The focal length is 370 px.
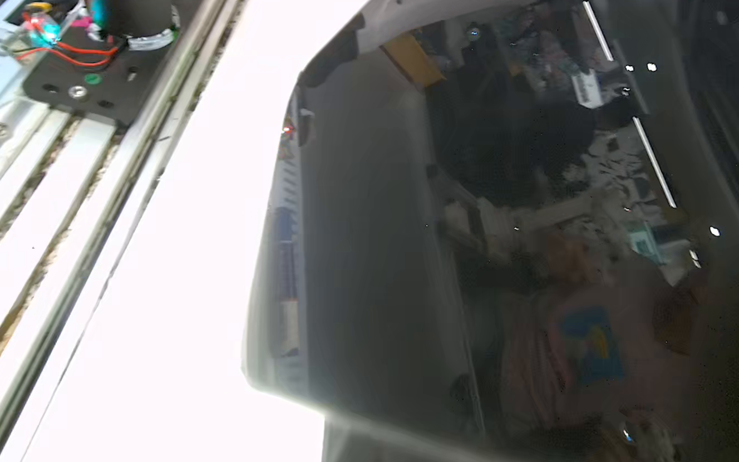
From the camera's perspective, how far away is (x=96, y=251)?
27.8cm

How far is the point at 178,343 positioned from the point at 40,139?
0.569ft

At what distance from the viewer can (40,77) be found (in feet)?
0.98

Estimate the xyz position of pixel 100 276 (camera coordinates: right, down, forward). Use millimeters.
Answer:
(-177, 26, 274)

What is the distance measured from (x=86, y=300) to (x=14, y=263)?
4.7 centimetres

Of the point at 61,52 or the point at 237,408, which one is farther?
the point at 61,52

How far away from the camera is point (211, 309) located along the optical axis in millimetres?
286

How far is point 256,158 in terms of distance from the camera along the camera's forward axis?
1.129ft

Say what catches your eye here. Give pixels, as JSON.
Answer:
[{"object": "glossy phone screen", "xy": [507, 235]}]

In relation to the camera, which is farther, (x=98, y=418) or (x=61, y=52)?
(x=61, y=52)

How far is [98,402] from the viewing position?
0.816 ft

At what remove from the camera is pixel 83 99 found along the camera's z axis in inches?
12.01

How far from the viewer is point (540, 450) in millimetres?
89

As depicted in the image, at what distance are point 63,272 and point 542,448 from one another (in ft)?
0.97

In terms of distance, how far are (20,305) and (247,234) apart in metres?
0.13

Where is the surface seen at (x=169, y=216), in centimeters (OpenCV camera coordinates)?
(-14.9, -1.2, 30.2)

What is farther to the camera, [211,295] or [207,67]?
[207,67]

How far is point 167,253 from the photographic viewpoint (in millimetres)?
291
